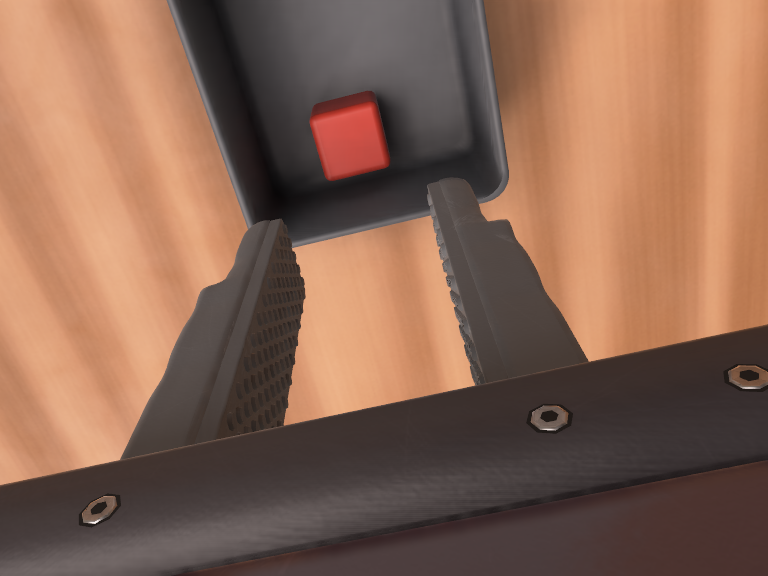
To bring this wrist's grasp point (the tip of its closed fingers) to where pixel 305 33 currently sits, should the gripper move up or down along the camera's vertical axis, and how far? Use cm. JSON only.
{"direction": "up", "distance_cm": 9.1}

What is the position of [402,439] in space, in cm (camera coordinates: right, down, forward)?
(0.2, 1.7, 7.1)

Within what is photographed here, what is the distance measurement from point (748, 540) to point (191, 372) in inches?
3.57

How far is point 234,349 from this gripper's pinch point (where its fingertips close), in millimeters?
73

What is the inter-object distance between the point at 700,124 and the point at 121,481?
29.9cm

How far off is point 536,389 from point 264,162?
234mm

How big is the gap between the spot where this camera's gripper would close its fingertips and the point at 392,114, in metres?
0.116

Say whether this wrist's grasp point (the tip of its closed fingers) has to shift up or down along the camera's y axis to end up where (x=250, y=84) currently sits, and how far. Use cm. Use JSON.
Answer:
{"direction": "up", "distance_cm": 7.2}

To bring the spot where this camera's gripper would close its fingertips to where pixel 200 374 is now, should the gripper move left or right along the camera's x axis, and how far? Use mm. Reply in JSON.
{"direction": "left", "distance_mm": 27}

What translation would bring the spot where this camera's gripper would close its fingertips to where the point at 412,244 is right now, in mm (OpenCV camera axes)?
(20, -7, 132)

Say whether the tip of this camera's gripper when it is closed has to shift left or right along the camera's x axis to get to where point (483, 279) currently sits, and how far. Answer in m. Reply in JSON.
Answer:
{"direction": "right", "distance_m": 0.024}

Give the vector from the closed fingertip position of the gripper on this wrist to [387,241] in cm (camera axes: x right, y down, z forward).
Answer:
(0.7, -0.9, 13.1)

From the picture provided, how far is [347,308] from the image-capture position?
0.332 metres

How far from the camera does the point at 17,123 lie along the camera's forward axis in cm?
28.2

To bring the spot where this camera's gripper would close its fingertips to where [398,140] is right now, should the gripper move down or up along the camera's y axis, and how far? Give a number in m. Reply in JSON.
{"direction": "up", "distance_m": 0.052}

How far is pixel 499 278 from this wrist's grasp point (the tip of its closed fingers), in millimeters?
72

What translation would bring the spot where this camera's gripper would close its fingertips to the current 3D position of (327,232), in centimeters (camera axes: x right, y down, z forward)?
(-1.6, -0.7, 6.2)

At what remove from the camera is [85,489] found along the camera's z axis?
0.076 metres

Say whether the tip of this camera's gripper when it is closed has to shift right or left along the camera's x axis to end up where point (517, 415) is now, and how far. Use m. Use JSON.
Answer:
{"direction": "right", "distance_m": 0.020}

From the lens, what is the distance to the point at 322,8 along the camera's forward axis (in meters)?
0.263
